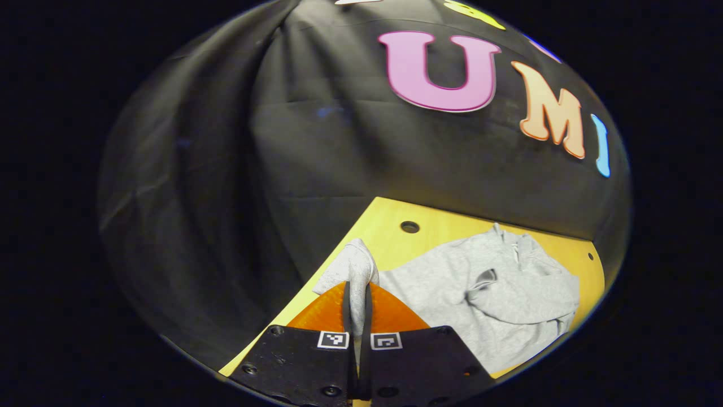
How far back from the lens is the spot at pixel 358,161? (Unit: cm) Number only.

51.8

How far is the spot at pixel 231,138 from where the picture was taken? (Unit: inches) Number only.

14.6

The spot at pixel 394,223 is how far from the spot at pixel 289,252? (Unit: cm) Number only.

58.5

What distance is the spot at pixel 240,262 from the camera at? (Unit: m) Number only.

0.472

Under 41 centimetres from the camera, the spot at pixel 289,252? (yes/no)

No.

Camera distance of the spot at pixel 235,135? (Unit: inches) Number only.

15.2

